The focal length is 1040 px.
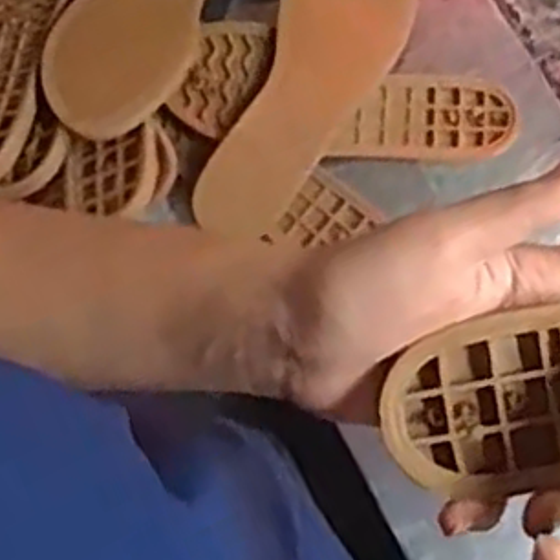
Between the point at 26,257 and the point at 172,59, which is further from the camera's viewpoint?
the point at 172,59

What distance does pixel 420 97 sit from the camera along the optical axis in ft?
2.26

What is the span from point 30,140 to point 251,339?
0.34 m

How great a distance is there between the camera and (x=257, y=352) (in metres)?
0.35

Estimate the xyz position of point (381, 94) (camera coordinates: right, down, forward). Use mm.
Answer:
(68, -125, 686)

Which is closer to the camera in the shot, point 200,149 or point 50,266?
point 50,266

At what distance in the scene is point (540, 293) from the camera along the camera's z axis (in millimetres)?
337

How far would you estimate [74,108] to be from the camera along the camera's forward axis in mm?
627

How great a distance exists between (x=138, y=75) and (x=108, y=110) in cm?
2.9

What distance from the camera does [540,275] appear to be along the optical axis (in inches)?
13.29

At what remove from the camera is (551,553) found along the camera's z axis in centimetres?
28.1

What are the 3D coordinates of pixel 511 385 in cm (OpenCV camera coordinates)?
(7.6, 3.4, 33.8)

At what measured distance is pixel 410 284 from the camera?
0.32 m

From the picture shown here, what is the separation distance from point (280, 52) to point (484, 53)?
139mm

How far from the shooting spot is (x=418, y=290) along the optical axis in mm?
316

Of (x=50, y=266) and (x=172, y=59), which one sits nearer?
(x=50, y=266)

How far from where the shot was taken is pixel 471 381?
0.34 m

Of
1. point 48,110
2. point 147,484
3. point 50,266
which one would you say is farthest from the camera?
point 48,110

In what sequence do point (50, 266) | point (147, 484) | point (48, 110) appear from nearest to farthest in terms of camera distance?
1. point (147, 484)
2. point (50, 266)
3. point (48, 110)

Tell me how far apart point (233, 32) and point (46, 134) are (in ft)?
0.48

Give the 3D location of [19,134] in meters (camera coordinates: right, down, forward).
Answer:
(-0.157, -0.089, 0.639)

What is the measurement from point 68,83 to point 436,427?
0.38 m

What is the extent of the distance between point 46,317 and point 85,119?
286 mm
